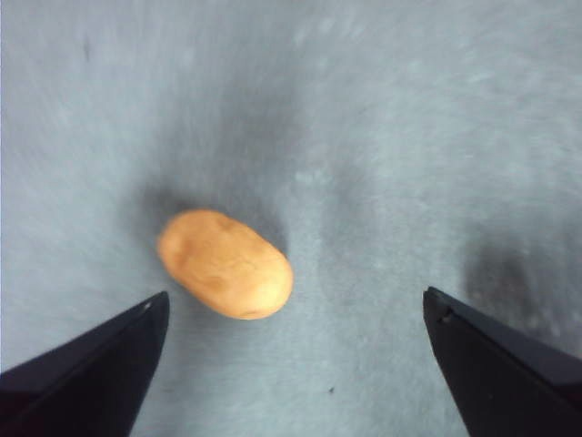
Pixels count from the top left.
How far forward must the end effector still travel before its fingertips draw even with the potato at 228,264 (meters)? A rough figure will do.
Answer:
0.12 m more.
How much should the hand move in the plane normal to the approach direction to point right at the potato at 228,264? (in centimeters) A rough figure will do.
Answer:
It's 4 cm left and 5 cm down.
